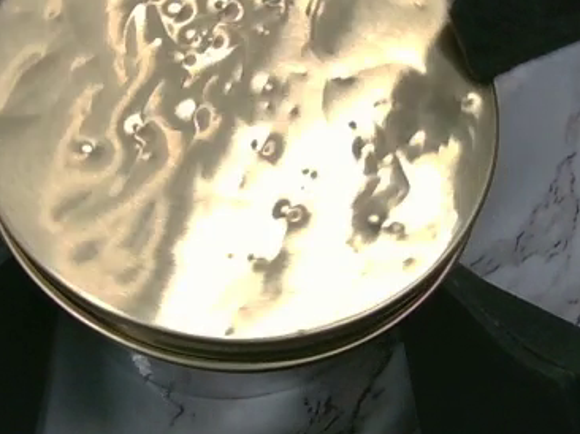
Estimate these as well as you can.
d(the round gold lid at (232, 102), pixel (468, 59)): 0.039 m.
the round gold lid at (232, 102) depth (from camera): 0.093 m.
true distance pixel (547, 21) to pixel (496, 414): 0.056 m.
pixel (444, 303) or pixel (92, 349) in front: Pixel (444, 303).
